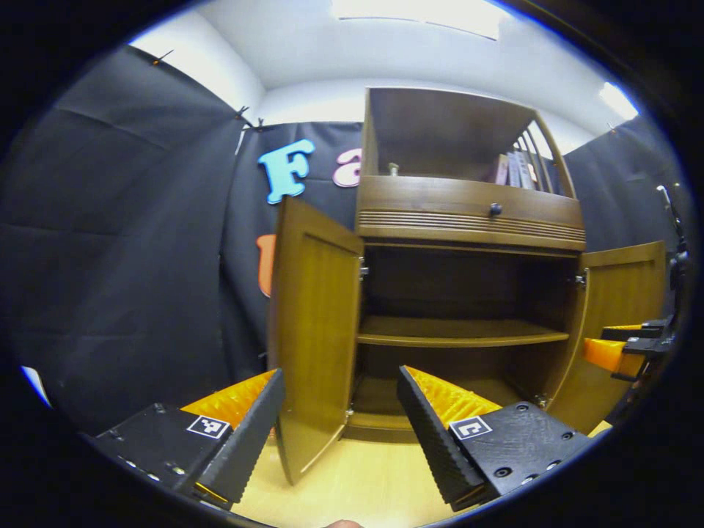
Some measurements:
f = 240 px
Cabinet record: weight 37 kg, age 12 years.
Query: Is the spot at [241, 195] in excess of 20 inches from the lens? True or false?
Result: true
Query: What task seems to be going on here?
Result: Opening or closing cabinet doors
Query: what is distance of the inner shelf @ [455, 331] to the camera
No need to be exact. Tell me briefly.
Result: Approximately 19 inches.
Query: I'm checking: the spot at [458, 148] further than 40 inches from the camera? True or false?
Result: false
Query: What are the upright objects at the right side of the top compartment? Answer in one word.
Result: Books
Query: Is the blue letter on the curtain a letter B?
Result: No, it isn't.
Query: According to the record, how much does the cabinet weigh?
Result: The cabinet weighs 37 kg.
